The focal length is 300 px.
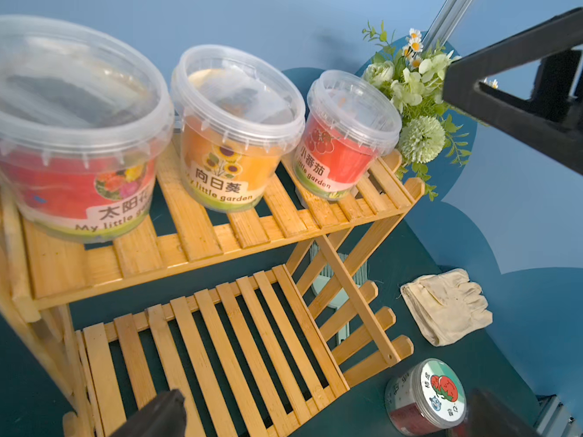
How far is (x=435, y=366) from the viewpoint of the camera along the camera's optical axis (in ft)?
1.32

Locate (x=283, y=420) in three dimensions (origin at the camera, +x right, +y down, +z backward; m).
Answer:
(-0.008, 0.232, -0.361)

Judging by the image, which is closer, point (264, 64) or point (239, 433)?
point (264, 64)

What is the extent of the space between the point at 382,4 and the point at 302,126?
53.5 centimetres

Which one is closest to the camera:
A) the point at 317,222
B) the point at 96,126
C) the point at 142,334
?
the point at 96,126

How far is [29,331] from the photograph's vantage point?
15.1cm

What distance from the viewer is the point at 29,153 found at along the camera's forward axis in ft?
0.35

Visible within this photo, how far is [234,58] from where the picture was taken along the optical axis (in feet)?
0.58

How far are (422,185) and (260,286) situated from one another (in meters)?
0.28

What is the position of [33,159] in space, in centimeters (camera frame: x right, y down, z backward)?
(-8.3, -1.8, -10.8)

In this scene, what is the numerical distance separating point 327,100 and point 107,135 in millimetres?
117

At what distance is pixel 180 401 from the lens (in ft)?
0.29

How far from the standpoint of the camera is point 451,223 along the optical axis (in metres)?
0.68

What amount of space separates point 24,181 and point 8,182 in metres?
0.01

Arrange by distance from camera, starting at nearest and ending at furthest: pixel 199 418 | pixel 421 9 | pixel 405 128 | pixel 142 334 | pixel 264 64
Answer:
pixel 264 64, pixel 199 418, pixel 142 334, pixel 405 128, pixel 421 9

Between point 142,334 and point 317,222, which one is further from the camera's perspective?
point 142,334

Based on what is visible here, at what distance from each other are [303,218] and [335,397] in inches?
11.71

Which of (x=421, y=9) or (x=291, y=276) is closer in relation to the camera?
(x=291, y=276)

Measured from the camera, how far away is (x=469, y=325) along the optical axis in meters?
0.58

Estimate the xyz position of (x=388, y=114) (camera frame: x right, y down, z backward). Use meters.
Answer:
(0.065, -0.063, -0.192)

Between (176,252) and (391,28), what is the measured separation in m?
0.64

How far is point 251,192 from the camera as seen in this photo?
186 millimetres

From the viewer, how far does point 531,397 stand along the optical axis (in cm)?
53.2
